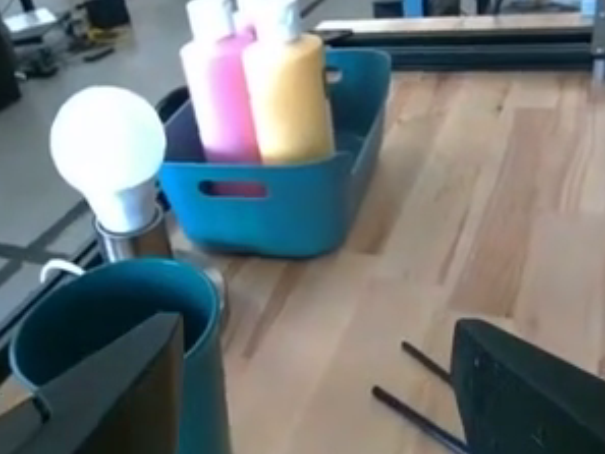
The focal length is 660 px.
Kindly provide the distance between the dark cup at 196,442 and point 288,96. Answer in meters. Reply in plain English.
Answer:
Around 0.22 m, point to point.
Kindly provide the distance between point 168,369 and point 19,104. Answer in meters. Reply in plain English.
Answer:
Around 3.80 m, point to point.
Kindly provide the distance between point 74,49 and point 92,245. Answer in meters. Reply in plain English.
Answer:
Around 4.07 m, point to point.
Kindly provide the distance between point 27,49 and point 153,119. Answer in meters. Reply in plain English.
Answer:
Around 4.11 m, point to point.
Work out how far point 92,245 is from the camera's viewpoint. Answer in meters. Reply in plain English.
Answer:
I'd estimate 0.46 m.
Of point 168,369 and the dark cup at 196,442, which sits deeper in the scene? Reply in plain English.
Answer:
The dark cup at 196,442 is further.
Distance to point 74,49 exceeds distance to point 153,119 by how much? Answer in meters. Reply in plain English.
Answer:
Point 74,49 is farther by 3.80 m.
